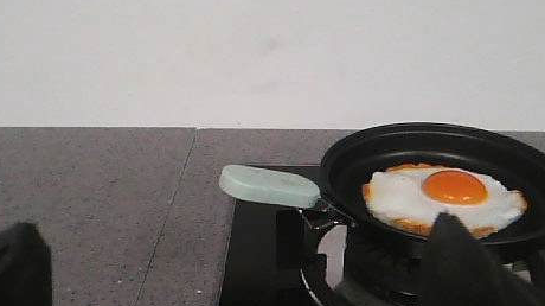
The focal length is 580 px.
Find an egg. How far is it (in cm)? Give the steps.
Pixel: (405, 196)
Edge pixels: (363, 195), (526, 205)
Span in pixels = sqrt((526 - 363)^2 + (205 - 195)^2) = 163 px
True span: about 10.7 cm
Depth = focal length * true span / span in pixels = 580 * 10.7 / 163 = 38.1 cm
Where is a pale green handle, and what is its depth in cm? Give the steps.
Pixel: (247, 184)
Edge pixels: (219, 179), (319, 194)
Span in pixels = sqrt((319 - 219)^2 + (194 - 179)^2) = 101 px
True span: about 6.3 cm
Depth = focal length * true span / span in pixels = 580 * 6.3 / 101 = 36.2 cm
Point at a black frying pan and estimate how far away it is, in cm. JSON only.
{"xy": [524, 167], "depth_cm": 42.4}
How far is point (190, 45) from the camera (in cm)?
65.1
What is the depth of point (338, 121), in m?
0.684
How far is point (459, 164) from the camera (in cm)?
45.7
